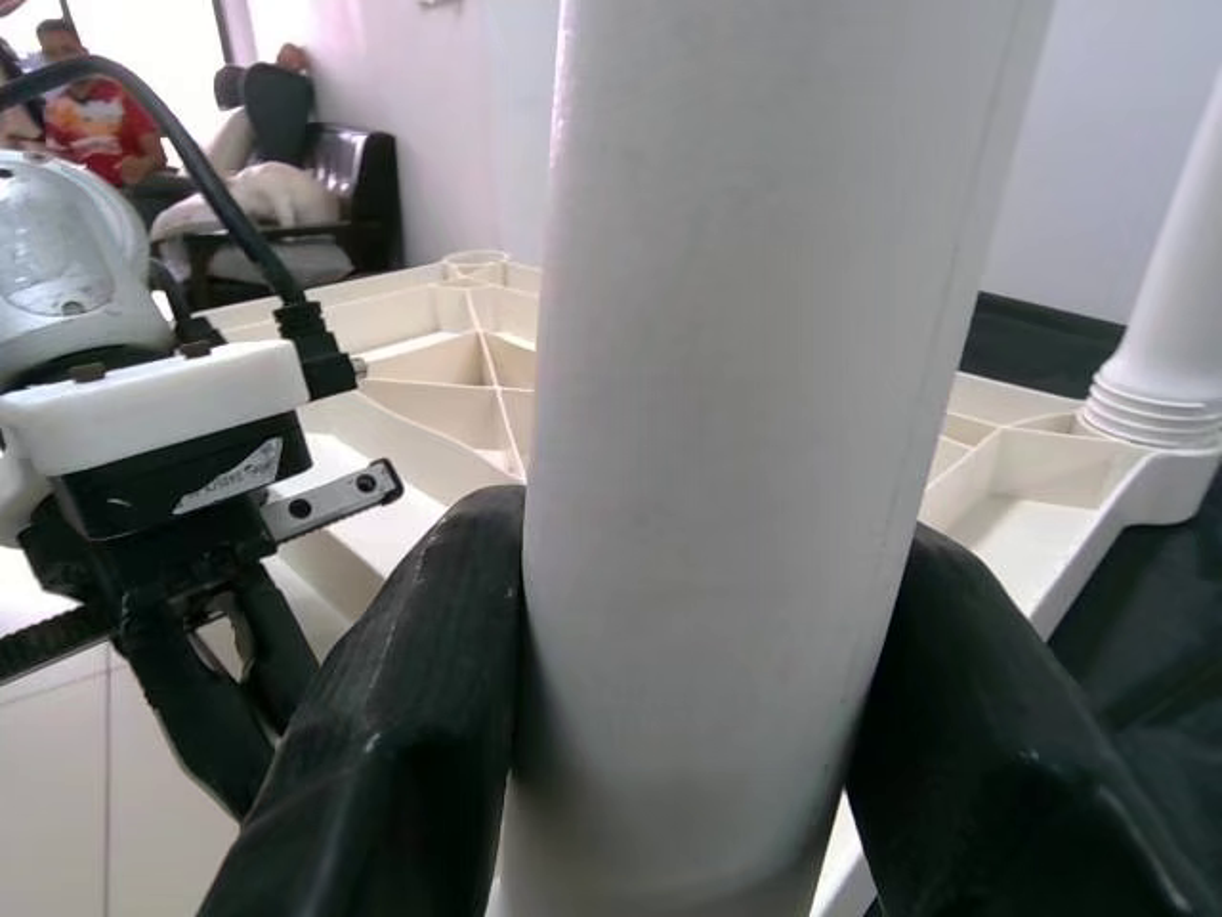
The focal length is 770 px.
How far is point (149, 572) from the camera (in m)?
0.18
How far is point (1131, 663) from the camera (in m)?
0.28
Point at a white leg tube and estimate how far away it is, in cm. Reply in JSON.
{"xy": [778, 176], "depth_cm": 5.3}
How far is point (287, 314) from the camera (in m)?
0.18
